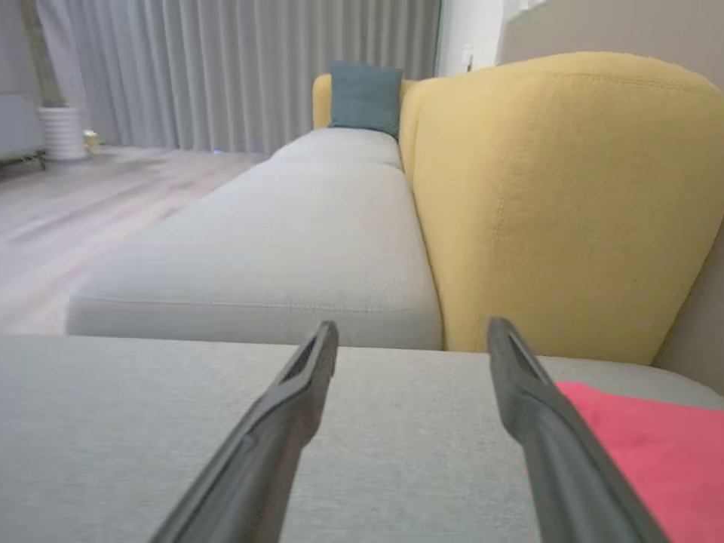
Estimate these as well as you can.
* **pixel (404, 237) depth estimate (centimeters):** 77.5
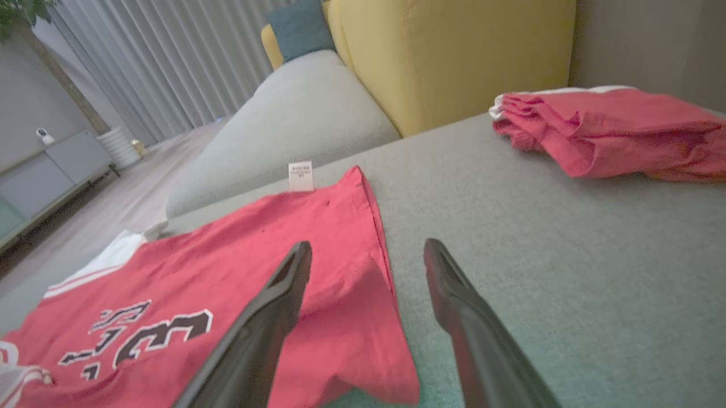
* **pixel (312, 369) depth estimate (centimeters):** 14.7
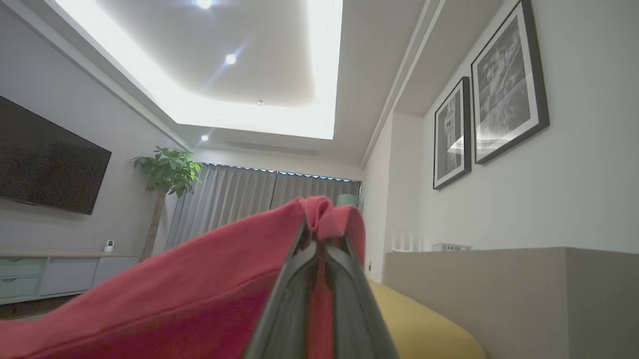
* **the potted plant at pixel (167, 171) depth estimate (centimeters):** 323.7
